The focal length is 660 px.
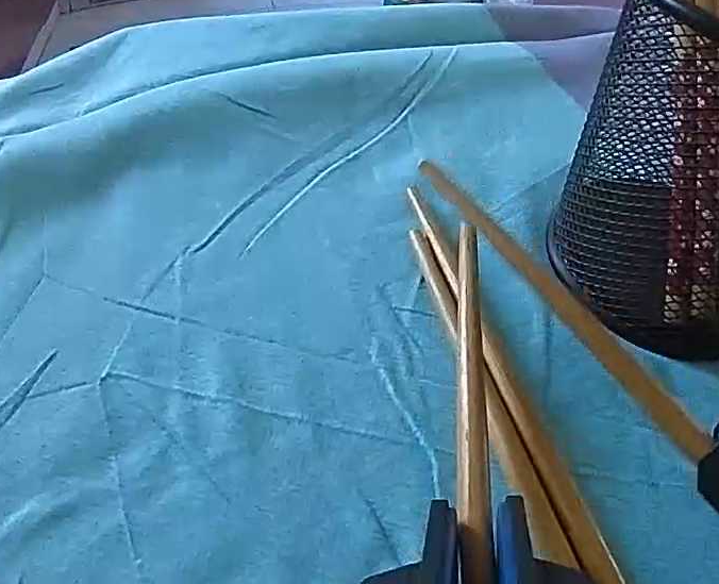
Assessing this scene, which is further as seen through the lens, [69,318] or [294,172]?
[294,172]

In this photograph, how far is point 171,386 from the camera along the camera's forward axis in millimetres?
160

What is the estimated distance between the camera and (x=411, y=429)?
0.510ft

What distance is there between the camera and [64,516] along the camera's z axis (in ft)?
0.440

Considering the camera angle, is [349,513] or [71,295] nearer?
[349,513]

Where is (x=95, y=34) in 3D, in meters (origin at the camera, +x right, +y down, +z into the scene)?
(-0.888, -0.842, 1.909)

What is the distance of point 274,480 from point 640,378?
0.097 m

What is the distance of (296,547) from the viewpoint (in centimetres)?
13.3

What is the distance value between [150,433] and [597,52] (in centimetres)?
27.6

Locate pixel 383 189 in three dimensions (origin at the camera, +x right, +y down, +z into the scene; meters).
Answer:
(0.008, -0.034, 0.219)

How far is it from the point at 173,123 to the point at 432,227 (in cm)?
10.4

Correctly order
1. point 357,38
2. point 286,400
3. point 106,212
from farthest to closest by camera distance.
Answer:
point 357,38, point 106,212, point 286,400

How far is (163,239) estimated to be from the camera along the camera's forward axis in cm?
19.6

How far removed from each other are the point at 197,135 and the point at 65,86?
0.079 meters

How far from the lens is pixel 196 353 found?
0.168 metres

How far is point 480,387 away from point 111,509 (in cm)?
9.0

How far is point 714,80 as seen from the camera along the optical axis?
12.5 centimetres

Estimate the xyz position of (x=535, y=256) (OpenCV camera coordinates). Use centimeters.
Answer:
(5.4, -1.1, 19.8)

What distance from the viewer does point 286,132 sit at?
233 mm

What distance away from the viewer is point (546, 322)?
7.11 inches

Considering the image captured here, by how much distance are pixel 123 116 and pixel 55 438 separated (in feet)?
0.425

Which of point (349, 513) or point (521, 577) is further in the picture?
point (349, 513)

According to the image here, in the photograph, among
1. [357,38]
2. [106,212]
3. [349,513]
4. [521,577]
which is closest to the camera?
[521,577]
